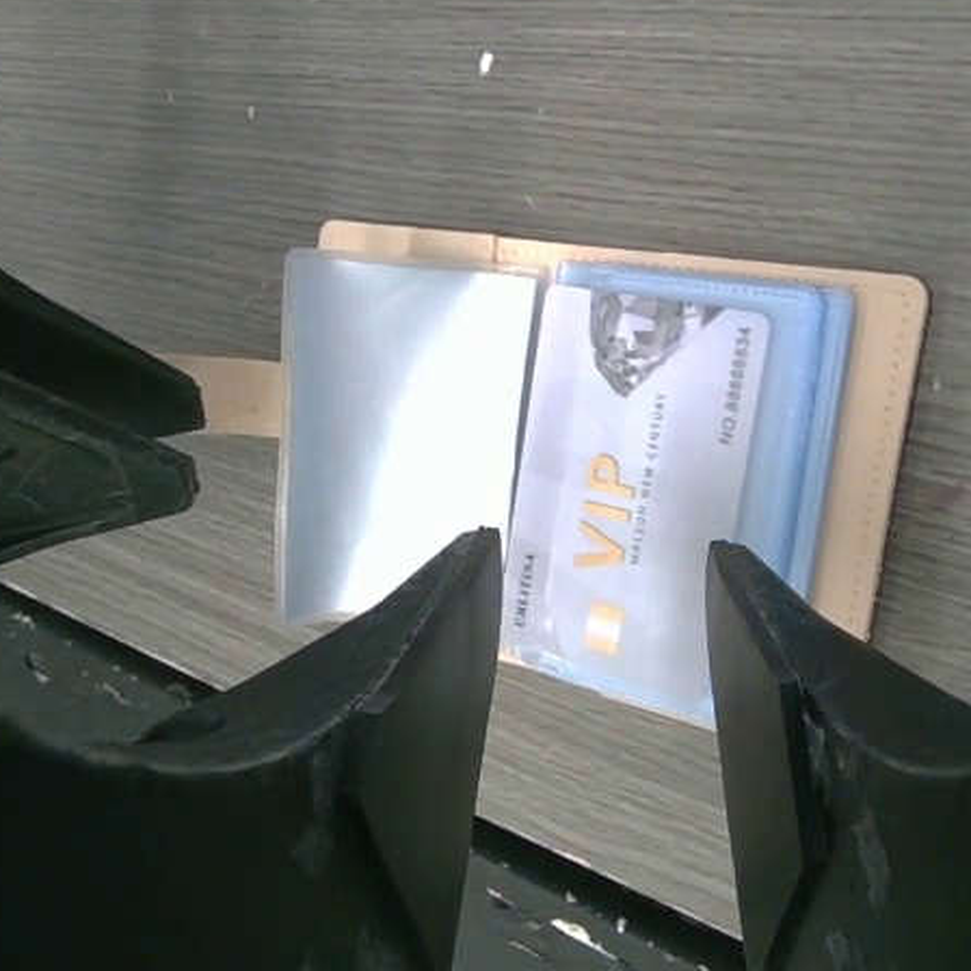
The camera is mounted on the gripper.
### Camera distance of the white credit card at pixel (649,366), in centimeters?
about 20.5 centimeters

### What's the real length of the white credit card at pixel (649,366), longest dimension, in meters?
about 0.089 meters

